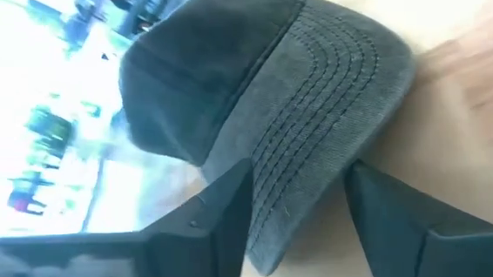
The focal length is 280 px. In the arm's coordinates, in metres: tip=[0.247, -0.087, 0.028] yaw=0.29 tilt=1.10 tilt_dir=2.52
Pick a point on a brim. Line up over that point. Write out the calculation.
Brim: pixel (304, 186)
Where the gripper would land: (322, 179)
Error right in the image: about -0.008 m
Error up in the image: about -0.002 m
Image right, in the arm's axes = (cos(yaw), sin(yaw)) = (cos(0.29), sin(0.29)) = (0.958, 0.286)
Image up, in the arm's axes = (-sin(yaw), cos(yaw)) = (-0.286, 0.958)
Move = error right * image right + error up * image up = -0.008 * (0.958, 0.286) + (-0.002) * (-0.286, 0.958) = (-0.007, -0.004) m
Target = tip + move = (0.247, -0.087) + (-0.007, -0.004) = (0.240, -0.091) m
Distance to move = sqrt((-0.007)^2 + (-0.004)^2) = 0.008 m
Lined up to begin with (within 0.02 m)? 0.008 < 0.02, so yes
